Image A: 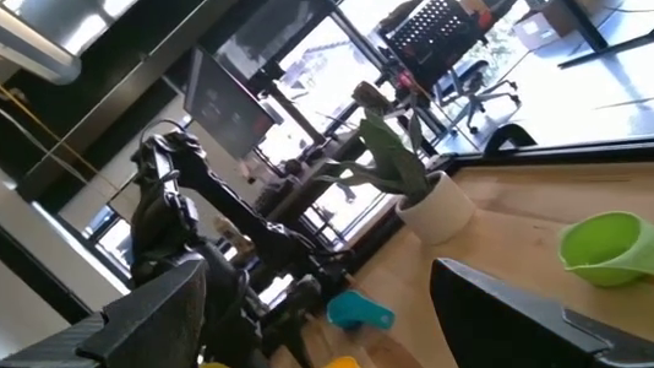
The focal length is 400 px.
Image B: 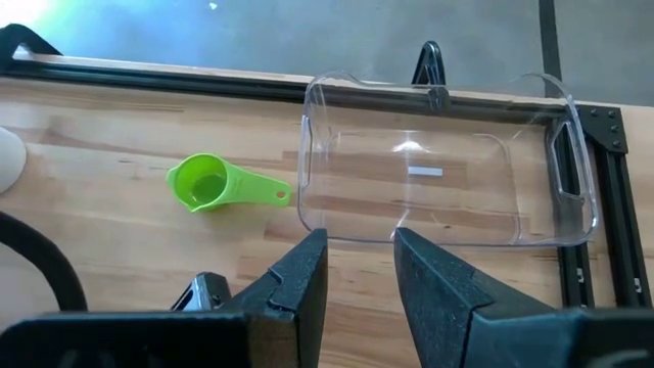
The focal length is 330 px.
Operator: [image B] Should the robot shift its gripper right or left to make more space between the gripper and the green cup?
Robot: Right.
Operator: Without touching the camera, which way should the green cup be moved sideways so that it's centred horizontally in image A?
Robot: Left.
